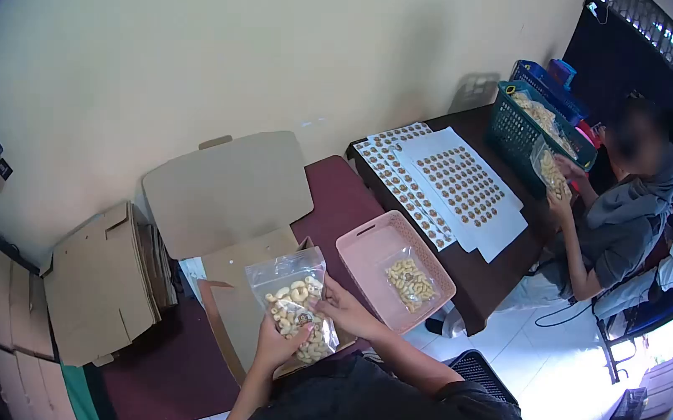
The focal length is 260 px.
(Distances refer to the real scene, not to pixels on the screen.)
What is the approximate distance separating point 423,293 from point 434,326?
908 millimetres

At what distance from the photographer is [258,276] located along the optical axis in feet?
1.298

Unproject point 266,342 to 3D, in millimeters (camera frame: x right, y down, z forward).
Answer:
(-118, 225, 381)

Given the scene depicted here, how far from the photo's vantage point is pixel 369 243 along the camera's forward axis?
2.736 ft

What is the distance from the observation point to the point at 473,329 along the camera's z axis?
644 millimetres

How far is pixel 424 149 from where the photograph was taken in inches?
39.40

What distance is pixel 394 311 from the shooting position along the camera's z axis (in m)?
0.674

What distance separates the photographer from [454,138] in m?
1.072

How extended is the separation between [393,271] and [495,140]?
829 millimetres

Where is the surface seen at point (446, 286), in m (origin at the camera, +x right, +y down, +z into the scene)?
(0.317, 0.222, 0.669)

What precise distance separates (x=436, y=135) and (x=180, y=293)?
1.178 m

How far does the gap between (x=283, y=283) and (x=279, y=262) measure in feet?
0.119

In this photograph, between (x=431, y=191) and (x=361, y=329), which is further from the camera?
(x=431, y=191)

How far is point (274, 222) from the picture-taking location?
75.7 cm

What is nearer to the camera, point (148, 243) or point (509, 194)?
point (148, 243)

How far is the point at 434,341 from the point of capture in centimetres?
137.9

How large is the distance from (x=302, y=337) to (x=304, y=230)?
43.2 cm

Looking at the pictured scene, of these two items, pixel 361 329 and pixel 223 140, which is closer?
pixel 361 329

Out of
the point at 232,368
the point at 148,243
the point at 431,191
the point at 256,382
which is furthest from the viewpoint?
the point at 431,191

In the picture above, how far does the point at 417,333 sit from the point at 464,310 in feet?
2.629

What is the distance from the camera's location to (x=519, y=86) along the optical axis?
967 mm

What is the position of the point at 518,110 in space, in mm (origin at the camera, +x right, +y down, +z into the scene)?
(764, -408, 813)

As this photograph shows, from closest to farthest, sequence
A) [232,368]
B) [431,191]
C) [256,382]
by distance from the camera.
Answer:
[256,382] < [232,368] < [431,191]
